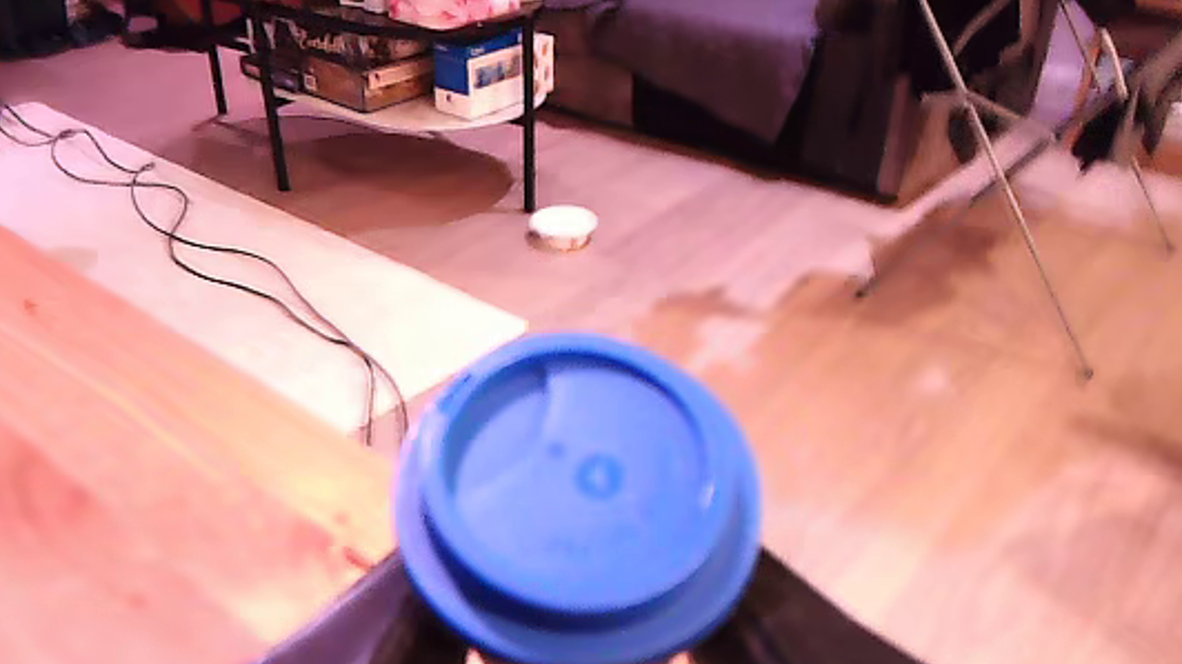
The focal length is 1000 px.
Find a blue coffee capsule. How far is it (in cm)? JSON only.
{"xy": [578, 494], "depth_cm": 9.6}
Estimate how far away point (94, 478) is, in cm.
38.8
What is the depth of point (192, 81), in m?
3.075
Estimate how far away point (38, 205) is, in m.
2.293
